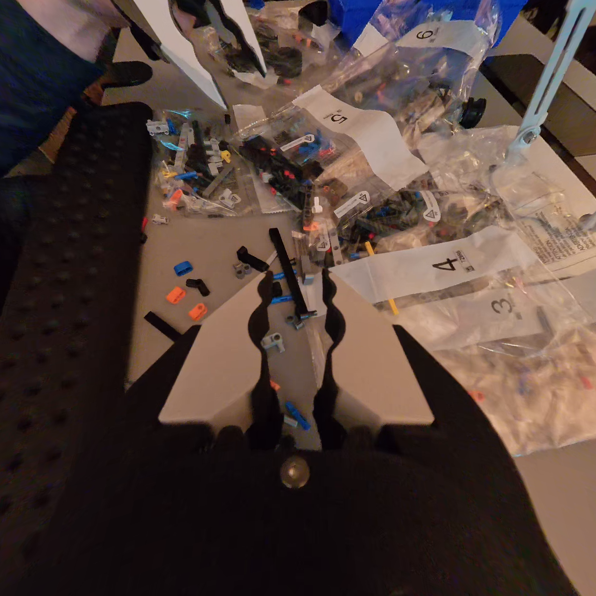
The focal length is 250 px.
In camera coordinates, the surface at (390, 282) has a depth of 21 centimeters.
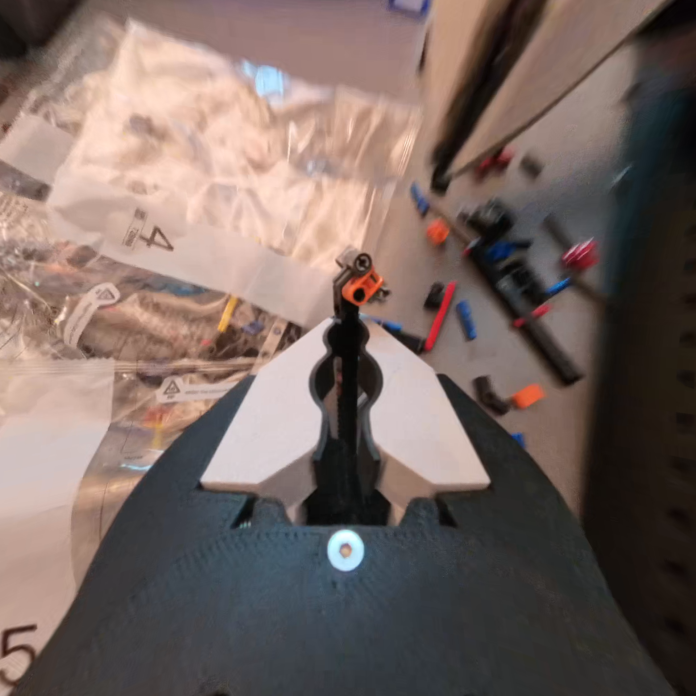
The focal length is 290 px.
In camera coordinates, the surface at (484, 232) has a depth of 19 centimeters.
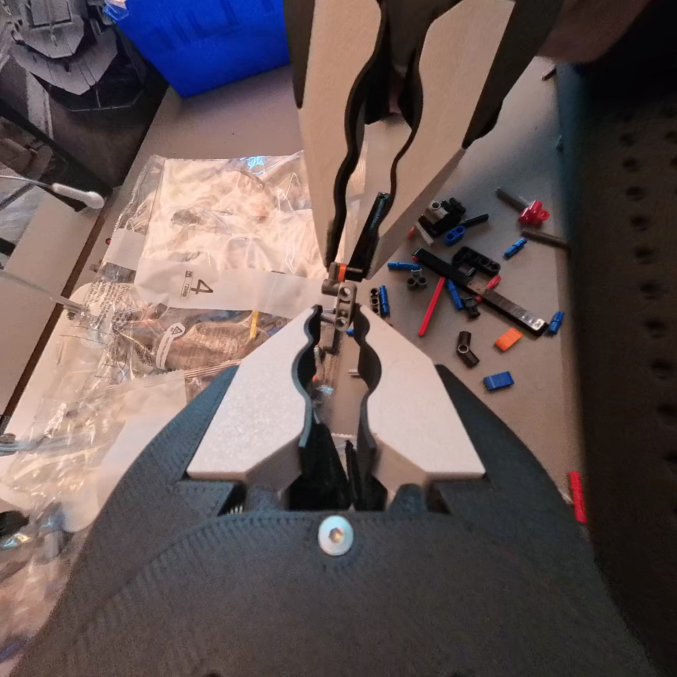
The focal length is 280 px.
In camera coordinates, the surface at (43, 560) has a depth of 21 centimeters.
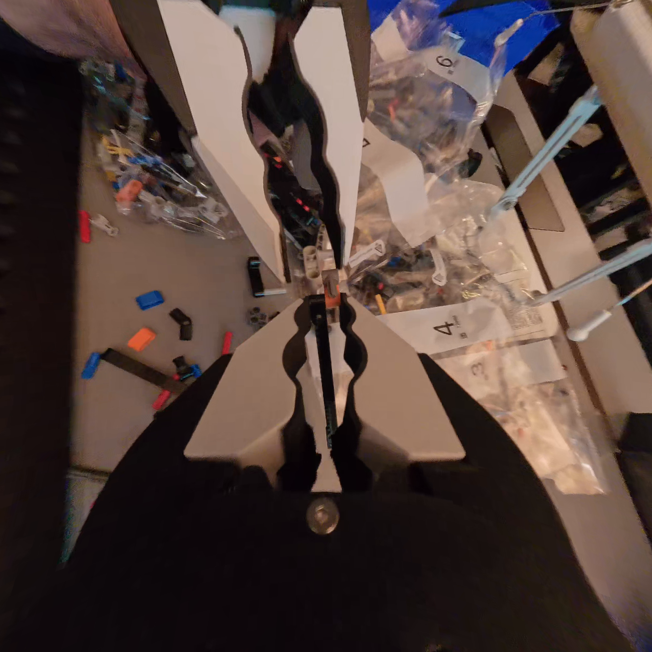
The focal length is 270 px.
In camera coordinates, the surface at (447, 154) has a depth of 25 centimeters.
